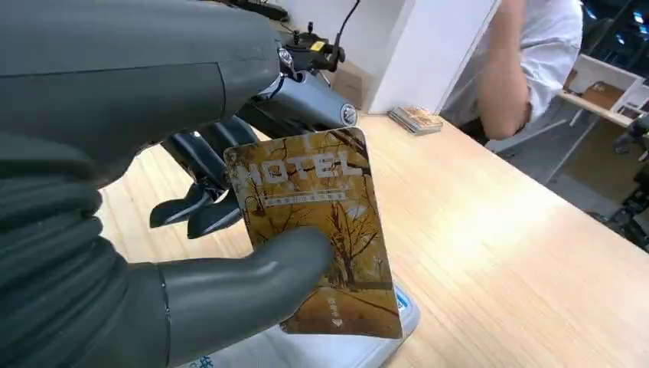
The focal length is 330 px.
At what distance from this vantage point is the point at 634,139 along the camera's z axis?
1637mm

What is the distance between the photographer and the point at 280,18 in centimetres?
90.7
